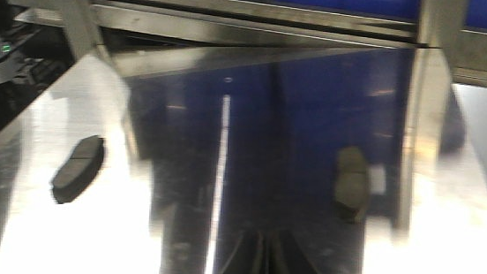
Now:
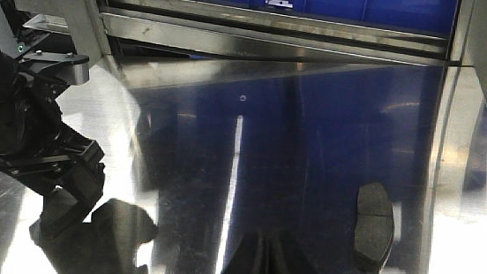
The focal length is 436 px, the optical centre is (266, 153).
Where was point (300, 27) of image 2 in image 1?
[280, 15]
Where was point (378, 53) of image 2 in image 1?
[353, 38]
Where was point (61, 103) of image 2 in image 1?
[56, 89]
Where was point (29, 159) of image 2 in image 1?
moved
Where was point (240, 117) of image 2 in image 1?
[227, 96]
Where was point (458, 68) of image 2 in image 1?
[426, 49]
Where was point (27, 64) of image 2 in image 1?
moved
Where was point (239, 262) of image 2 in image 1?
on the gripper
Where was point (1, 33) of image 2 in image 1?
out of view
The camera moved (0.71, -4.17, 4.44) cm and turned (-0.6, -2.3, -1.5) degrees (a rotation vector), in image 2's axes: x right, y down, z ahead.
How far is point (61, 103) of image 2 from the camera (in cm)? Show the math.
Same point in image 1: (56, 89)
Lens distortion: small
Corrected for the turn = (56, 89) rotated by (0.6, 2.3, 1.5) degrees = (79, 80)
Disparity in y = 80 - 103 = -23 px
Pixels from centre = 80 - 153 = -73 px
Depth = (focal length * move down - pixels from centre * move ahead) / disparity = (436 * (-4.17) - (-73) * 4.44) / (-23) = (-1818.12 - (-324.12)) / (-23) = -1494 / (-23) = 65.0 cm
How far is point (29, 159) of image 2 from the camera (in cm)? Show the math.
Same point in image 1: it moved, so can't triangulate
Estimated depth ~ 39.6 cm
